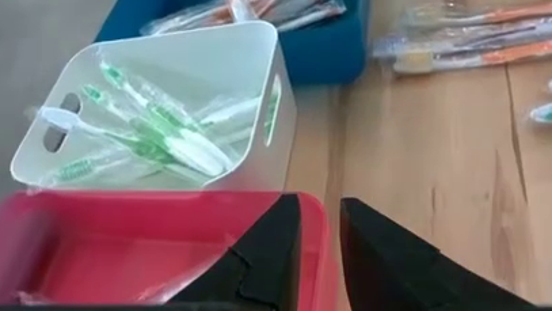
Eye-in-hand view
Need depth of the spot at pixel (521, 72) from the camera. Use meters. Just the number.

0.325

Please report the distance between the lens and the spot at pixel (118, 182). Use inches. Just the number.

13.1

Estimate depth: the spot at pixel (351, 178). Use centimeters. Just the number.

32.3

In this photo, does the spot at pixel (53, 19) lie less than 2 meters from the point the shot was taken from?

No.

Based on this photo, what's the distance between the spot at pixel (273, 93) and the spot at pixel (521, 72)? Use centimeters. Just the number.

18.8

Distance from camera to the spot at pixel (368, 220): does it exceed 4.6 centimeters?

Yes.

